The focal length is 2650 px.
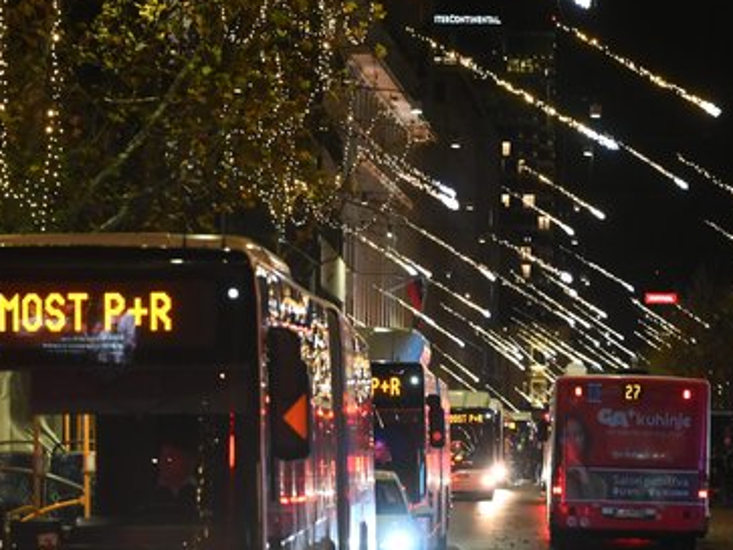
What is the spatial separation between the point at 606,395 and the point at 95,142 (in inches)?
726

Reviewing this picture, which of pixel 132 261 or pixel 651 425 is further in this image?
pixel 651 425

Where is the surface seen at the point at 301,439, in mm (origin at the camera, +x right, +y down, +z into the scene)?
(-370, 944, 15225)

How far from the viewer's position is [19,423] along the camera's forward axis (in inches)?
586

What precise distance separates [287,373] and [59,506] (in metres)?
1.63

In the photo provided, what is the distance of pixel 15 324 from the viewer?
14704 mm

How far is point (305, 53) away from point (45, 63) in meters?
4.74

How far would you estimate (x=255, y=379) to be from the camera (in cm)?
1476

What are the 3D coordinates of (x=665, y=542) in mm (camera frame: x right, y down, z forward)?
(5479, 4908, 48407)

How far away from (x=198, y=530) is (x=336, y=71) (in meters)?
17.5

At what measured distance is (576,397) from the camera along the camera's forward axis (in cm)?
4643

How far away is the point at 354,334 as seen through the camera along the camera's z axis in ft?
81.5

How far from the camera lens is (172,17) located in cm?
2763

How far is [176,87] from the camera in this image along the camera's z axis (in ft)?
89.3

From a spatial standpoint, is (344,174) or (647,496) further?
(647,496)

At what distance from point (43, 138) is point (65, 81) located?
5.78 ft

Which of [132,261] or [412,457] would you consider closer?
[132,261]

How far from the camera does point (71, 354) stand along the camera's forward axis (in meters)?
14.7

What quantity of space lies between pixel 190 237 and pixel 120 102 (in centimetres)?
1063

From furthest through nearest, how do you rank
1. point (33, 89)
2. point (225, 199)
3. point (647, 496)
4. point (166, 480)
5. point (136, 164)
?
point (647, 496) → point (136, 164) → point (225, 199) → point (33, 89) → point (166, 480)

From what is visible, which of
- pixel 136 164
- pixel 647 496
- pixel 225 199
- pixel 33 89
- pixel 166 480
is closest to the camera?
pixel 166 480

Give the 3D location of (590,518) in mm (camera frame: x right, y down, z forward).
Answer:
(3851, 4183, 45418)

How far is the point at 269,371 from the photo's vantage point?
1508cm
